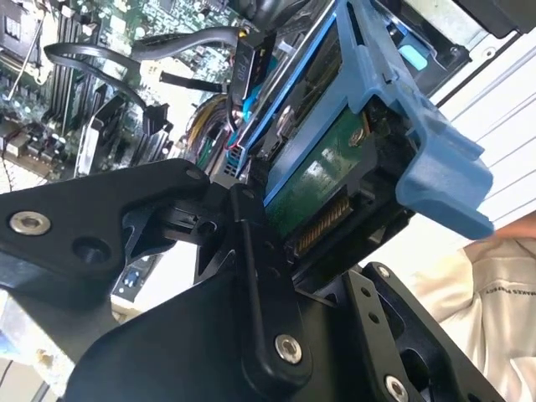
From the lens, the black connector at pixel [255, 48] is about 11.2cm away.
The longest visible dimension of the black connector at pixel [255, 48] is 2.4cm.
